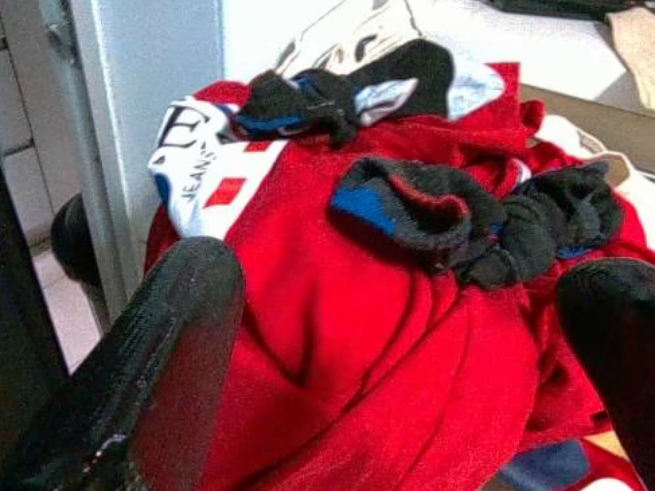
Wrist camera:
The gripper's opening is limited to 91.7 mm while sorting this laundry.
Question: Determine the distance from the point at 127,62 to the red shirt at 375,353. Give it in inches. Leave out the unit.
Answer: 15.1

Question: Verify: the point at 318,341 has smaller depth from the camera than the point at 443,189. Answer yes or no.
Answer: yes

Question: The point at 428,480 — depth? Give it in inches. Leave out the unit.
Answer: 7.6

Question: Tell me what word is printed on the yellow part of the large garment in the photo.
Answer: That part of the garment is white, not yellow, and the word printed on it is "JEANS".

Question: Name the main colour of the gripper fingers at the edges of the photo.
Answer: Black

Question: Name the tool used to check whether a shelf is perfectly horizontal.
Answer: A spirit level

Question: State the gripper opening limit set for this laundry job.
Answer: The gripper opening limit is 91.7 mm.

Question: How far away does the red shirt at 375,353 sit from the point where this was shot? Give it in inches. Leave out the unit.
Answer: 8.1

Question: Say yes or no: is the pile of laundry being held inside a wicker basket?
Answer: No, there is no wicker basket in view.

